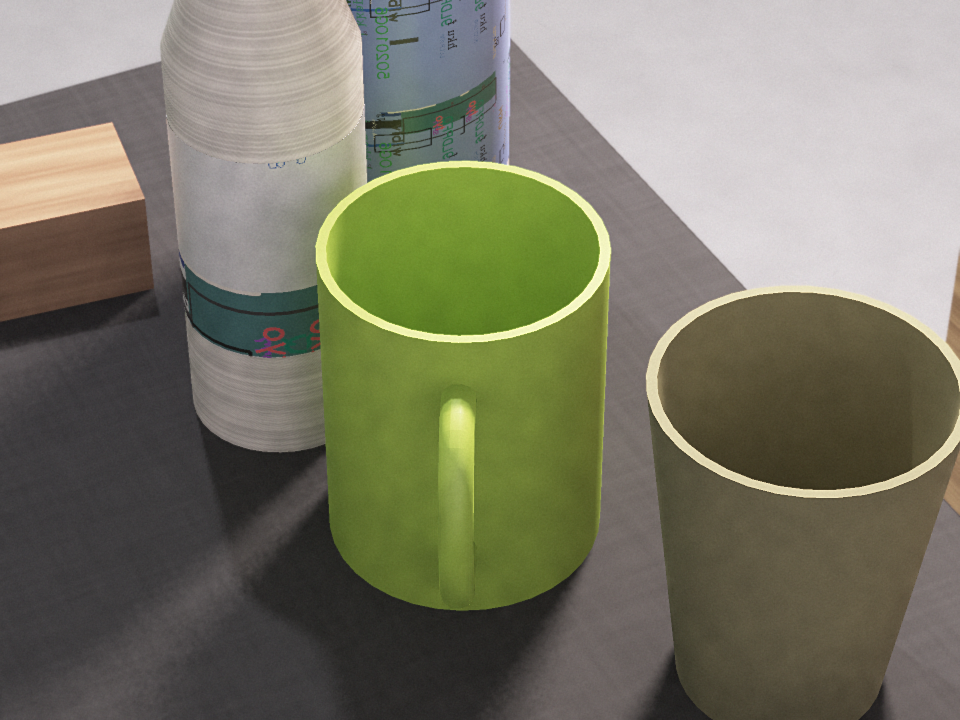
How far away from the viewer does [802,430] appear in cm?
76.4

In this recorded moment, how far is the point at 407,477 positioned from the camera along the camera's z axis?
2.505 ft

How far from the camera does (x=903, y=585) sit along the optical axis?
72.1 cm

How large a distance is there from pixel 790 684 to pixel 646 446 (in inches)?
5.37

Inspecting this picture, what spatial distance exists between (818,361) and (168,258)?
0.898ft

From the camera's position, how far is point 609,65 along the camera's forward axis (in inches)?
86.91

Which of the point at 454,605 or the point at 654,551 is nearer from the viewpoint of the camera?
the point at 454,605

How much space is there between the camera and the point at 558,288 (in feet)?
2.634

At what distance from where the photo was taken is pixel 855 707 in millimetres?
754

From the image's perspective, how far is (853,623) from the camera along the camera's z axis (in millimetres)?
718

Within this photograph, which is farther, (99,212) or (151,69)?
(151,69)

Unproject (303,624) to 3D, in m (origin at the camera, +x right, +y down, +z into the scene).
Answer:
(-0.053, 0.080, 0.790)

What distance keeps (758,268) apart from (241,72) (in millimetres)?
1272

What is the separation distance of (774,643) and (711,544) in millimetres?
38

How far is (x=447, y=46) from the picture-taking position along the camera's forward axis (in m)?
0.834

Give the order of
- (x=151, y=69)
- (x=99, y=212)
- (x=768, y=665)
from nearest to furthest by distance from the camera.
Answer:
(x=768, y=665) → (x=99, y=212) → (x=151, y=69)

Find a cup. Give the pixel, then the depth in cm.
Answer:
(787, 557), 69.4 cm

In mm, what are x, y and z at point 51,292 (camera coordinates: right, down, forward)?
(-147, -23, 899)
